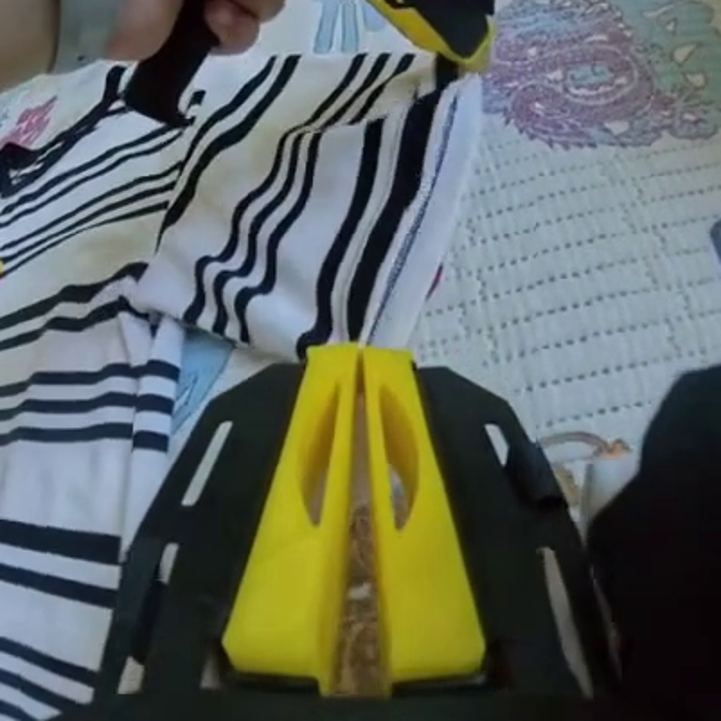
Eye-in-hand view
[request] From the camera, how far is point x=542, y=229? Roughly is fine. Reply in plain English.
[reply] The camera sees point x=542, y=229 at a depth of 7 inches.
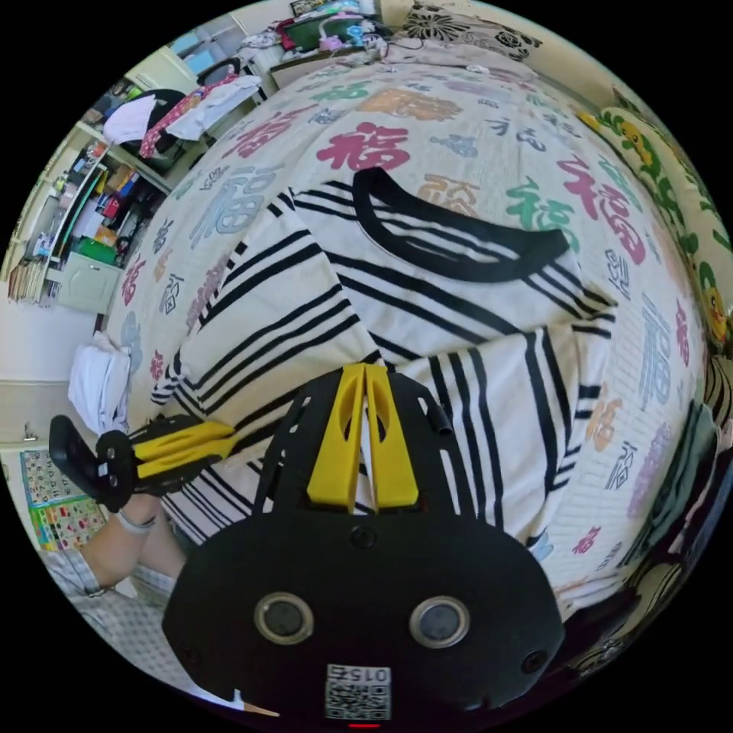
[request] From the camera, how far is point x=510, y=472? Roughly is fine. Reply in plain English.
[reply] The camera sees point x=510, y=472 at a depth of 6 inches.
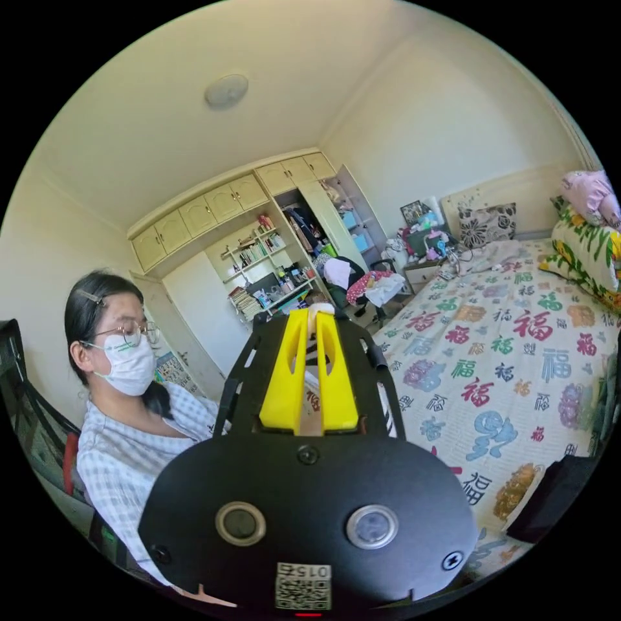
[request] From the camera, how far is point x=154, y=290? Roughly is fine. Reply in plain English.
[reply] The camera sees point x=154, y=290 at a depth of 75 inches.
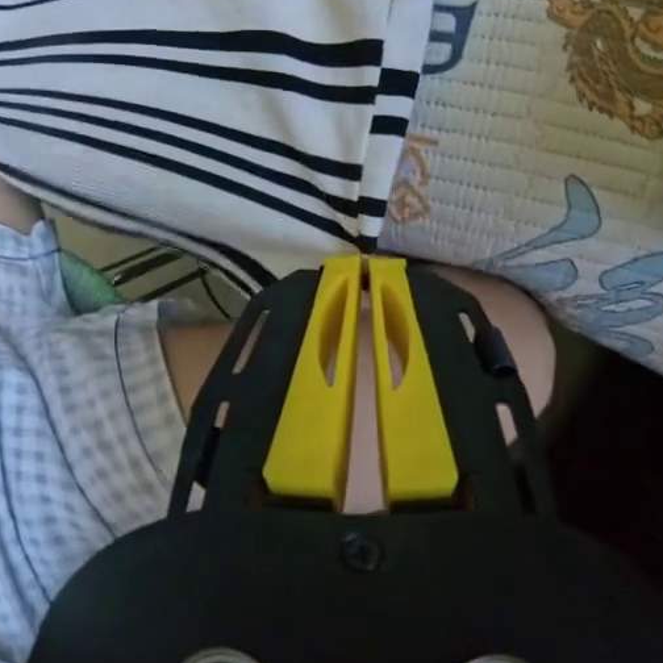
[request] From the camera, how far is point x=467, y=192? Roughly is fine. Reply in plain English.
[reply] The camera sees point x=467, y=192 at a depth of 7 inches.
